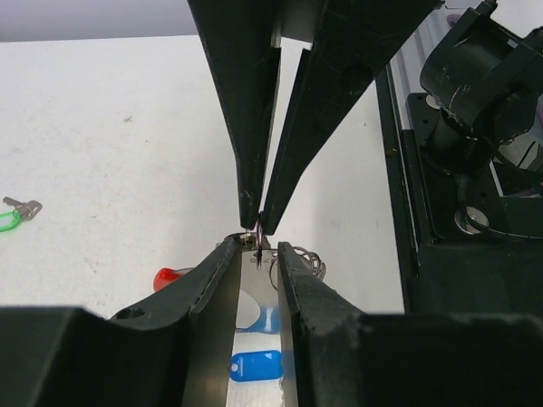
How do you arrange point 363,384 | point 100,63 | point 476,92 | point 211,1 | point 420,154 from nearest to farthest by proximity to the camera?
point 363,384 < point 211,1 < point 476,92 < point 420,154 < point 100,63

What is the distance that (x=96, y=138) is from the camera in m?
0.443

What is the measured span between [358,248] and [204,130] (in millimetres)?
233

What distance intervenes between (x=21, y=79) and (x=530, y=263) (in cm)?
67.9

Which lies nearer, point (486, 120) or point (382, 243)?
point (486, 120)

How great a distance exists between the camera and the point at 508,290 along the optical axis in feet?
1.002

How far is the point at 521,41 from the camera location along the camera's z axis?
0.241 meters

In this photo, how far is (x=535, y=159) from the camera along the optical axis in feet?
1.250

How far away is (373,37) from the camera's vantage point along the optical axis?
0.077 m

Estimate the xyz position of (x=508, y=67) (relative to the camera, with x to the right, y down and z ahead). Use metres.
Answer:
(0.164, -0.094, 0.246)

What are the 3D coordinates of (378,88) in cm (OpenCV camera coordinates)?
(13.8, -14.8, 46.0)

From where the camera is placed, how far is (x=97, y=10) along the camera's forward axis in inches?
22.45

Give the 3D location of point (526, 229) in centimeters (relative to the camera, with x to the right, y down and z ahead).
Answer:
(23.9, 2.5, 33.2)

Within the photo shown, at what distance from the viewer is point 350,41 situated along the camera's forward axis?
3.12 inches

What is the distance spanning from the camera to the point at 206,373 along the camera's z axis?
0.082 metres

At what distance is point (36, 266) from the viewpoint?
0.352m

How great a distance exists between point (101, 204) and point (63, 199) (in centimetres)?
4.9

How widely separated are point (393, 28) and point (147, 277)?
31.9 cm

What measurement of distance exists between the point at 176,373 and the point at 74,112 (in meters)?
0.505

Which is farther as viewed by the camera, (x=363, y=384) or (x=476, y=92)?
(x=476, y=92)

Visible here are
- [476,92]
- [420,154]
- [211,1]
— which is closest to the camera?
[211,1]

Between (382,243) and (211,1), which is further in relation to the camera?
(382,243)

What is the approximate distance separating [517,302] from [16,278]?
0.463 meters
